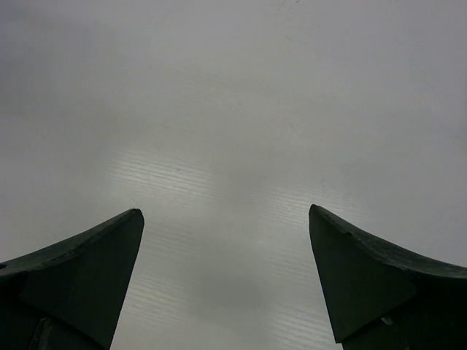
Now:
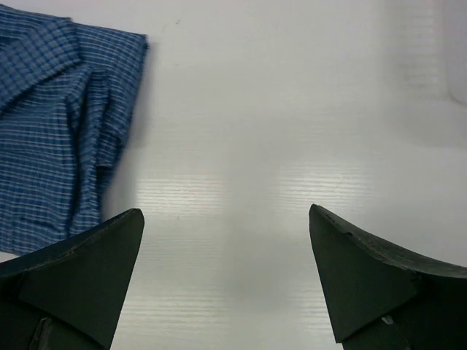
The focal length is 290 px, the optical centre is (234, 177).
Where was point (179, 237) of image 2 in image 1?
[257, 194]
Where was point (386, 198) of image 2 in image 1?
[449, 206]
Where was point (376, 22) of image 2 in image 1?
out of view
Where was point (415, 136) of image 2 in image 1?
out of view
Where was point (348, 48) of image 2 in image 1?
[443, 69]
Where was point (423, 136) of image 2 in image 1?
out of view
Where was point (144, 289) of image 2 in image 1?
[211, 234]
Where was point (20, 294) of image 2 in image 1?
on the gripper
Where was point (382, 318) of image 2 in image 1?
on the gripper
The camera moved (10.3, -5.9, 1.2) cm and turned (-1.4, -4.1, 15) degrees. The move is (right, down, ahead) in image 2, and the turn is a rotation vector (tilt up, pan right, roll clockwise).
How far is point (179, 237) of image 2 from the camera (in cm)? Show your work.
Match in image 1: (257, 194)
Lens distortion: small
Without the rotation = (257, 194) rotated by (1.4, 4.1, -15) degrees = (281, 178)
Shift in x = 281 - 179 = 102 px
Pixels from centre = 281 - 234 = 47 px
Depth = (focal length * move right - pixels from centre * move ahead) / shift = (290 * 10.3 - 47 * 1.2) / 102 = (2987 - 56.4) / 102 = 2930.6 / 102 = 28.7 cm
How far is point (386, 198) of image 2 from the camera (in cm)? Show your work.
Match in image 1: (449, 206)
Lens distortion: small
Without the rotation = (449, 206) rotated by (1.4, 4.1, -15) degrees = (482, 138)
Shift in x = 482 - 386 = 96 px
Pixels from centre = 482 - 234 = 248 px
Depth = (focal length * move right - pixels from centre * move ahead) / shift = (290 * 10.3 - 248 * 1.2) / 96 = (2987 - 297.6) / 96 = 2689.4 / 96 = 28.0 cm
